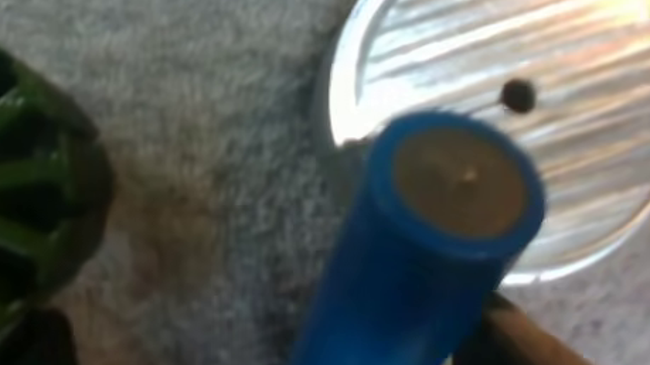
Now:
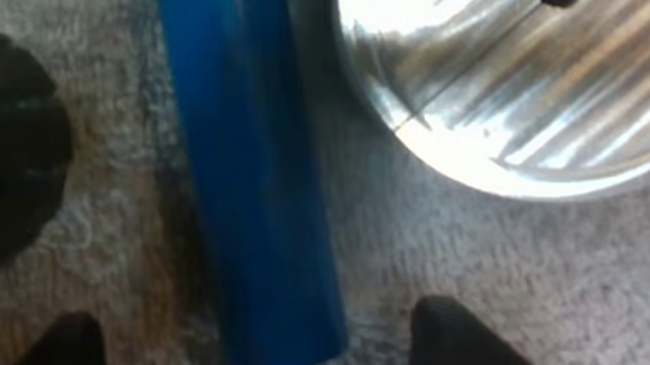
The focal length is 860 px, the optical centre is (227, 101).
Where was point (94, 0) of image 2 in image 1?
[138, 53]
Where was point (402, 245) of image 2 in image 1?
hidden
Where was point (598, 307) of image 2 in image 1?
[596, 341]
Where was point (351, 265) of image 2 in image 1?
hidden
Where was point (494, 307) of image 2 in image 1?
hidden
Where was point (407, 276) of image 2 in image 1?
hidden
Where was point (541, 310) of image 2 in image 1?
hidden
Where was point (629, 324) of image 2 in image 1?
[624, 356]
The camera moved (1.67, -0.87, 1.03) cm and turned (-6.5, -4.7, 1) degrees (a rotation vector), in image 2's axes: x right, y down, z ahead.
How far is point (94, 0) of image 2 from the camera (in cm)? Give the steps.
Same point in image 1: (138, 53)
Lens distortion: small
With the camera's turn undone = (138, 53) rotated by (6.5, 4.7, -1) degrees = (207, -44)
Parallax in x = 207 - 94 = 113 px
Pixels from centre = 207 - 227 = -20 px
Depth = (focal length * move right - pixels from centre * move ahead) / parallax = (860 * 1.67 - (-20) * 1.03) / 113 = (1436.2 - (-20.6)) / 113 = 1456.8 / 113 = 12.9 cm
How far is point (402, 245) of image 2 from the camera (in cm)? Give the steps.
Same point in image 1: hidden, so can't triangulate
Depth by eye ≈ 12.8 cm
